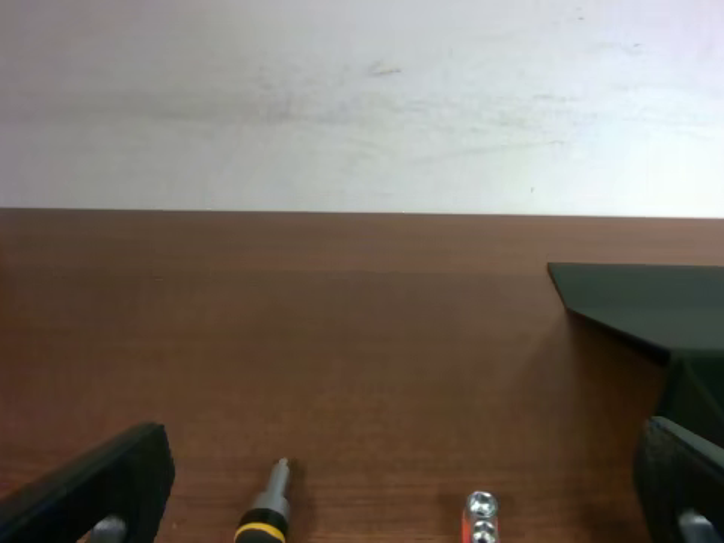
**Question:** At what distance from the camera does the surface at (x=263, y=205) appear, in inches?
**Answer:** 25.7

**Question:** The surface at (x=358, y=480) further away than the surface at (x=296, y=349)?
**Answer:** Nope

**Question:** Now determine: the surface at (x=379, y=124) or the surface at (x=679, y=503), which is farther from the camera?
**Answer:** surface at (x=379, y=124)

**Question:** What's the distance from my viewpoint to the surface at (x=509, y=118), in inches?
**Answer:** 22.4

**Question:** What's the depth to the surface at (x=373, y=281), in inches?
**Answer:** 19.5

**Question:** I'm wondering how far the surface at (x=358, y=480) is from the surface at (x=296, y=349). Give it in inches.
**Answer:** 5.4

